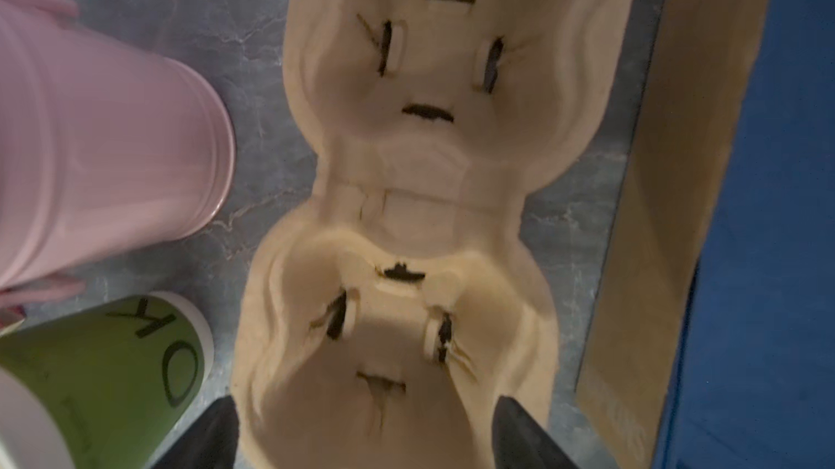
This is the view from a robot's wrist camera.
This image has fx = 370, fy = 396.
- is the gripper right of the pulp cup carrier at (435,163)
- No
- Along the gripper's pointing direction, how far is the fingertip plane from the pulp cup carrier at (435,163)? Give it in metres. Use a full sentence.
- The gripper's remaining advance to be level with the pulp cup carrier at (435,163) is 0.053 meters.
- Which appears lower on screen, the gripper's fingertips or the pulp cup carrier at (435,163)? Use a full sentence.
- In the camera image, the gripper's fingertips appear lower than the pulp cup carrier at (435,163).
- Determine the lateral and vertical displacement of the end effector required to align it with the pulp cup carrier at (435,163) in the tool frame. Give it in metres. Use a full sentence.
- Aligning the claw with the pulp cup carrier at (435,163) in the gripper's frame takes 0.025 meters to the right and 0.045 meters up.
